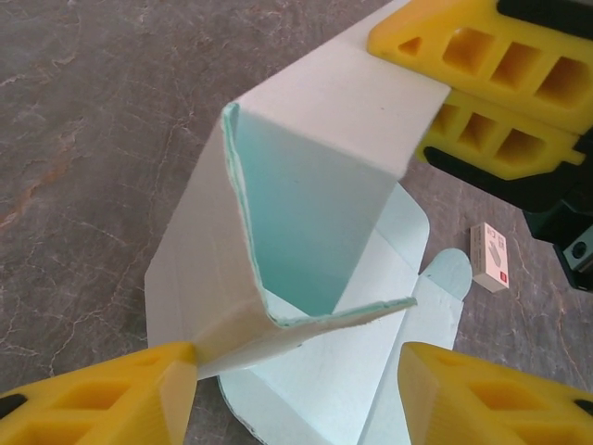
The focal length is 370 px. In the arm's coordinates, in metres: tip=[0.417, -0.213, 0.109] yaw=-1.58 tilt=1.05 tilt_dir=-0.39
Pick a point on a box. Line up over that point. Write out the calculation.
Box: at (316, 214)
Where the gripper would land: (186, 382)
Offset right in the picture ≈ -0.011 m (as if seen from straight overhead; perspective puts the point's pixel right of the landing spot)
Offset up in the picture ≈ 0.026 m
Picture right, in the arm's axes = (cos(yaw), sin(yaw)) = (cos(-1.58), sin(-1.58)) = (-0.009, -1.000)
Picture up, in the arm's axes = (-sin(yaw), cos(yaw)) = (1.000, -0.009)
Move = offset right × picture right + offset up × picture up = -0.011 × (-0.009, -1.000) + 0.026 × (1.000, -0.009) = (0.026, 0.011) m
Target = tip + move = (0.417, -0.213) + (0.026, 0.011) = (0.443, -0.202) m
Length of the move = √(0.026² + 0.011²) = 0.028 m
Lined up before the move (within 0.02 m)? 0.028 ≥ 0.02, so no
